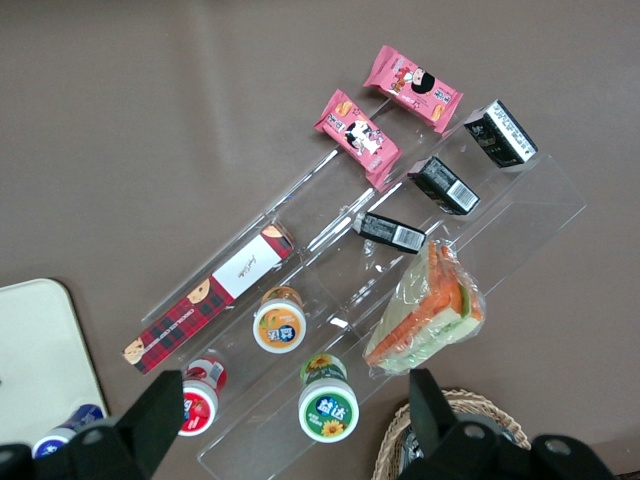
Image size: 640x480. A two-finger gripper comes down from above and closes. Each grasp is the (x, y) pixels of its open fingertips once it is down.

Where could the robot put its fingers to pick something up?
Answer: [[339, 167], [383, 121]]

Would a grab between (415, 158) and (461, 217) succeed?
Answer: Yes

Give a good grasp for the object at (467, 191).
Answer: [[425, 152], [462, 217]]

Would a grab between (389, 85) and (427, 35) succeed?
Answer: No

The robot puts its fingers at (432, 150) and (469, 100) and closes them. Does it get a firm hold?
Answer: No

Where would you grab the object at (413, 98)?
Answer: [[388, 118], [426, 67]]

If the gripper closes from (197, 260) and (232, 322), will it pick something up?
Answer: Yes

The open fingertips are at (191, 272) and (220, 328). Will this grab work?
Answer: Yes

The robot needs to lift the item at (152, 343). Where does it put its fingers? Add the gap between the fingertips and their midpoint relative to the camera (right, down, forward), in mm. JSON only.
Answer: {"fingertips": [[195, 275], [229, 312]], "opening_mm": 64, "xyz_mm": [-140, 67, 482]}

